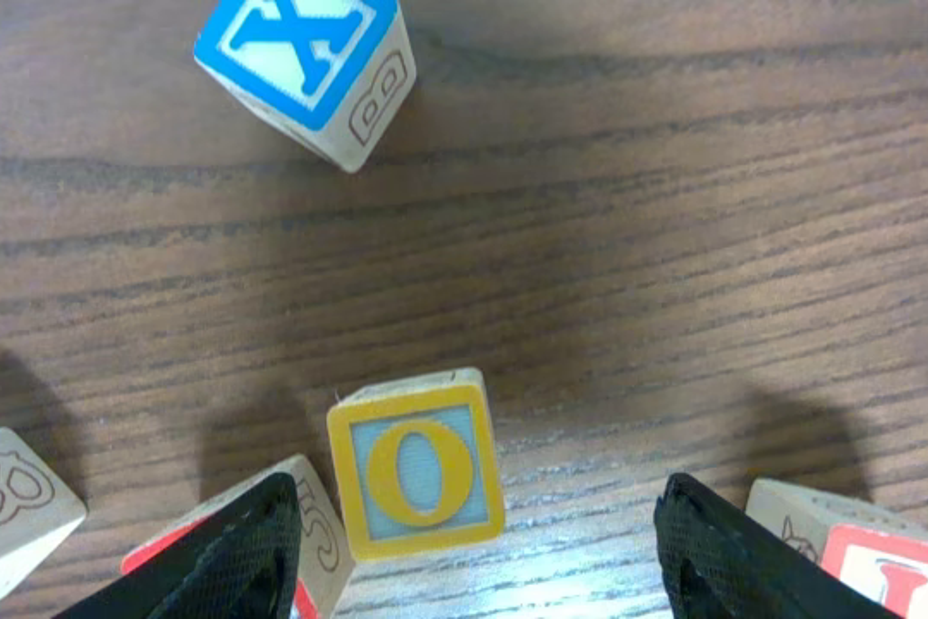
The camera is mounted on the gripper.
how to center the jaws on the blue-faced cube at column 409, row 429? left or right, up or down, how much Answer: left 0.011 m and up 0.008 m
